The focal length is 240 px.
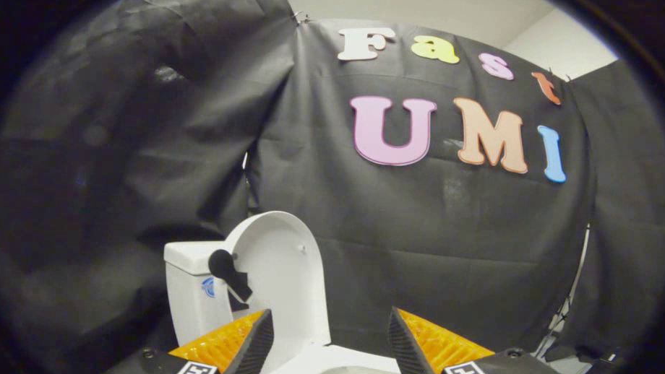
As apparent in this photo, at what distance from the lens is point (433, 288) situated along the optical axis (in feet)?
2.085

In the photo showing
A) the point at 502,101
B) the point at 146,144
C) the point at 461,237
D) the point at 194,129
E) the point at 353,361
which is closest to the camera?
the point at 353,361

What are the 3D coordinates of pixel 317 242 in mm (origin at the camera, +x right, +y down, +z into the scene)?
(-48, 203, 734)

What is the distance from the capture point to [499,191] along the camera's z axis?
0.678 m

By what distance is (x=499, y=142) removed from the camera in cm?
70.6

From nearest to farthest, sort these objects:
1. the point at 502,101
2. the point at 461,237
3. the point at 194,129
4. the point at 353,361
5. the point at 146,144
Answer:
the point at 353,361, the point at 146,144, the point at 194,129, the point at 461,237, the point at 502,101

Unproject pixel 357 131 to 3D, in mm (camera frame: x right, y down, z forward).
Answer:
(85, -223, 805)

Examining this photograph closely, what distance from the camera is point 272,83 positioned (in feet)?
2.643

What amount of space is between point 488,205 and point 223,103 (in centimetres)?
92.5

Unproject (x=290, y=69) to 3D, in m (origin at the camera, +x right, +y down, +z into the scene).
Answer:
(-0.179, -0.593, 0.902)

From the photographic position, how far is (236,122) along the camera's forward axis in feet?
2.265

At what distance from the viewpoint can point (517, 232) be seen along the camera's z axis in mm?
636

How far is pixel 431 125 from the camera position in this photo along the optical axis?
75.8 centimetres

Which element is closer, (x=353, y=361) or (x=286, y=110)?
(x=353, y=361)

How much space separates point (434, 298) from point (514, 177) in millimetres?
577

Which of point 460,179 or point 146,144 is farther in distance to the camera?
point 460,179

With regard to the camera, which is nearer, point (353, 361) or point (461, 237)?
point (353, 361)

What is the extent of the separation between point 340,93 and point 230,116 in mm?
433

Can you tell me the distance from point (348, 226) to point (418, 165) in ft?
1.051

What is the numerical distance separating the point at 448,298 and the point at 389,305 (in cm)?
20.2

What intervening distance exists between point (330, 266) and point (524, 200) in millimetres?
754

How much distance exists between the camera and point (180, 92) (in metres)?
0.508

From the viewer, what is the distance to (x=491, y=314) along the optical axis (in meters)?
0.578
